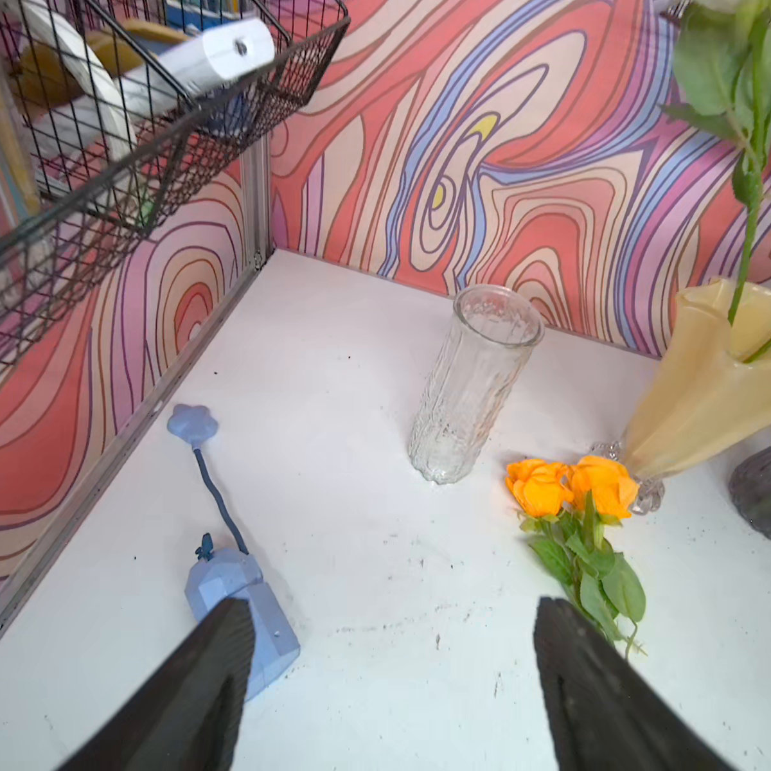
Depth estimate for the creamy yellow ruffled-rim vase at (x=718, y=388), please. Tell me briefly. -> 35.2 cm or so.
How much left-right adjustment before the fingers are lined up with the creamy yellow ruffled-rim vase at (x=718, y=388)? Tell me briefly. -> Around 26.9 cm right.
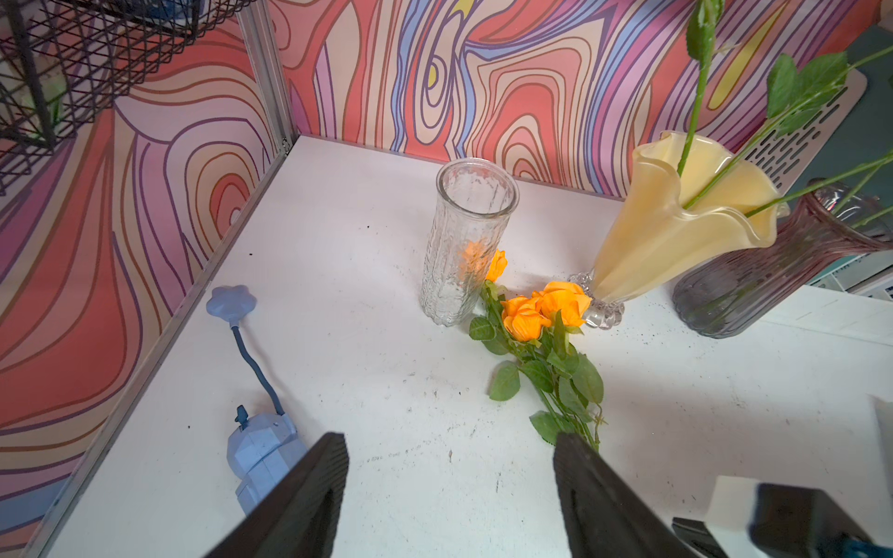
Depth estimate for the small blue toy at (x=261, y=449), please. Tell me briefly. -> 26.8 cm or so.
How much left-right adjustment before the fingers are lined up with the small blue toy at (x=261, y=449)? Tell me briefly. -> Around 16.1 cm left.
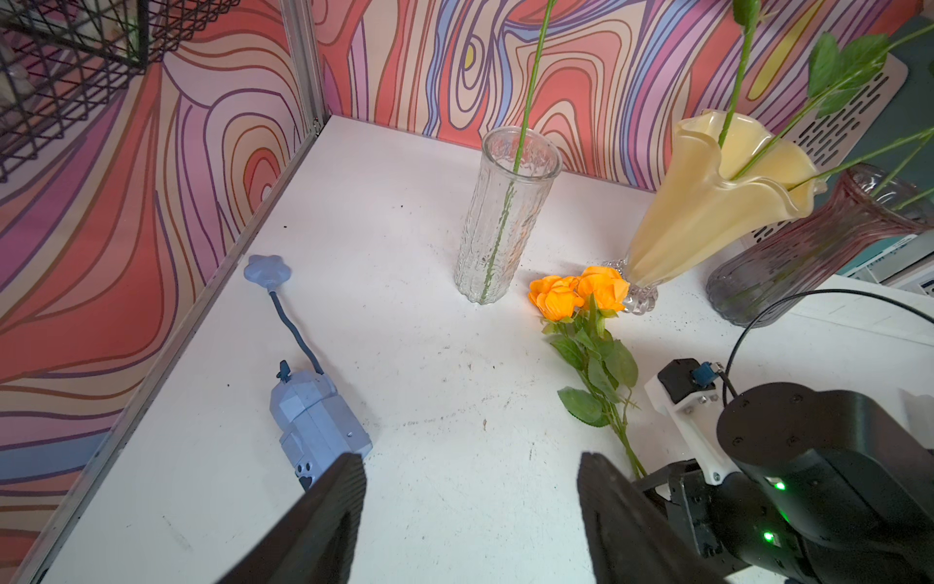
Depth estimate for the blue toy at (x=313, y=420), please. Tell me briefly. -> 27.7 cm or so.
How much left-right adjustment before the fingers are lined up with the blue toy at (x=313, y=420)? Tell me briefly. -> Around 13.2 cm left.
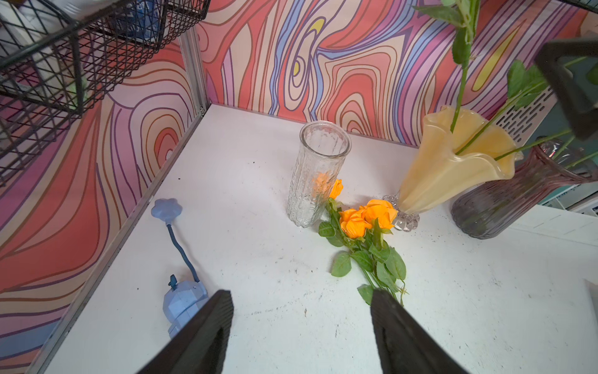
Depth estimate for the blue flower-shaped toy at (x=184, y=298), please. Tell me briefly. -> 28.3 cm or so.
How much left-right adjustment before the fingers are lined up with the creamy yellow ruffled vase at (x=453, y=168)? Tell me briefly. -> Around 22.5 cm right.
